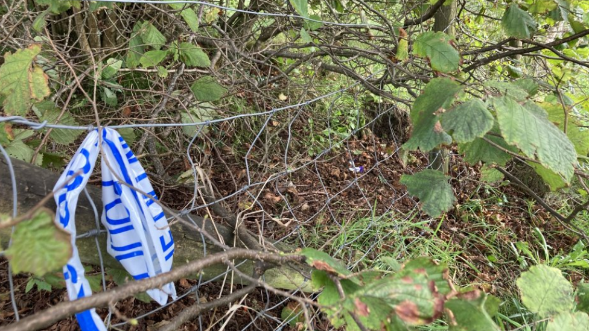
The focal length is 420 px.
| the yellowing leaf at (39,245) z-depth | 38 centimeters. |
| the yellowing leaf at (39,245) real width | 5 centimeters. |
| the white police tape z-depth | 68 centimeters. |
